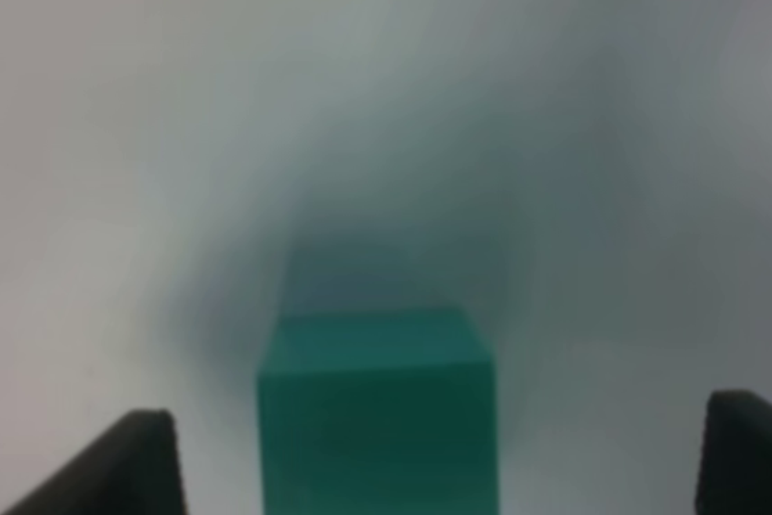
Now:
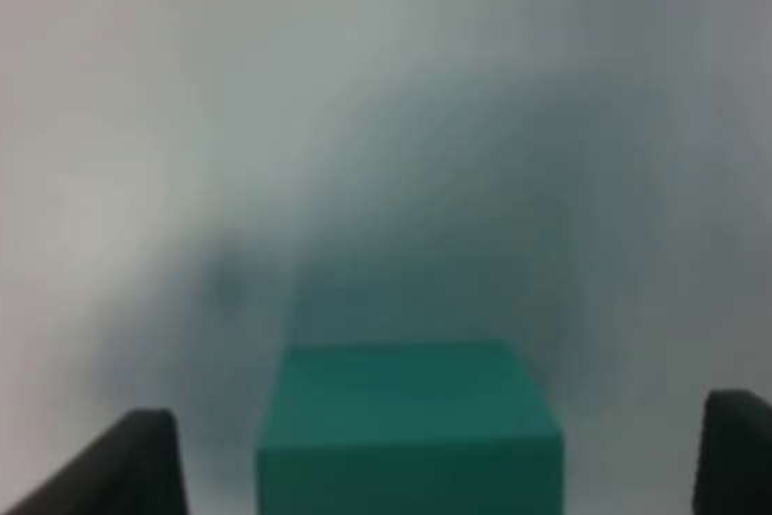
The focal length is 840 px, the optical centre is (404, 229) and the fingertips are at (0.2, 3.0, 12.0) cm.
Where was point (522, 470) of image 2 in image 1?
[464, 390]
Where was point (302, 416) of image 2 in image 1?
[294, 358]
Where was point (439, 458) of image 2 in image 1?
[399, 382]
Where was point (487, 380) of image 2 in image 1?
[443, 333]
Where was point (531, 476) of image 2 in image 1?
[472, 396]
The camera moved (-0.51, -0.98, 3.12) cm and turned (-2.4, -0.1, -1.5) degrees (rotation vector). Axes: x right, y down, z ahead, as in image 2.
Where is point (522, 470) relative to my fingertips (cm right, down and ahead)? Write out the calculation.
In image 1: (464, 390)
Lens distortion: small
With the camera's turn undone = (464, 390) rotated by (2.4, 0.1, 1.5) degrees = (461, 355)
Parallax in y = 355 − 470 = -115 px
Pixels from centre = 355 − 229 = 126 px
Depth = (focal length × move down − pixels from centre × move ahead) ÷ parallax = (840 × (-0.98) − 126 × 3.12) ÷ (-115) = (-823.2 − 393.12) ÷ (-115) = -1216.32 ÷ (-115) = 10.6 cm
Right of the camera = (x − centre x) × depth ÷ focal length = (522 − 404) × 10.6 ÷ 840 = 1.5 cm
Down from the camera = (y − centre y) × depth ÷ focal length = (470 − 229) × 10.6 ÷ 840 = 3.0 cm
From the fingertips = (right, down, depth) − fingertips = (1.5, 3.0, 10.6) − (0.2, 3.0, 12.0) = (1.3, 0.0, -1.4) cm
Between the fingers? yes
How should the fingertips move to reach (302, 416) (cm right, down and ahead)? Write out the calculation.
In image 1: (294, 358)
Lens distortion: small
With the camera's turn undone = (294, 358) rotated by (2.4, 0.1, 1.5) degrees = (293, 319)
Parallax in y = 319 − 416 = -97 px
Pixels from centre = 319 − 229 = 90 px
Depth = (focal length × move down − pixels from centre × move ahead) ÷ parallax = (840 × (-0.98) − 90 × 3.12) ÷ (-97) = (-823.2 − 280.8) ÷ (-97) = -1104 ÷ (-97) = 11.4 cm
Right of the camera = (x − centre x) × depth ÷ focal length = (302 − 404) × 11.4 ÷ 840 = -1.4 cm
Down from the camera = (y − centre y) × depth ÷ focal length = (416 − 229) × 11.4 ÷ 840 = 2.5 cm
From the fingertips = (right, down, depth) − fingertips = (-1.4, 2.5, 11.4) − (0.2, 3.0, 12.0) = (-1.6, -0.5, -0.6) cm
Between the fingers? yes
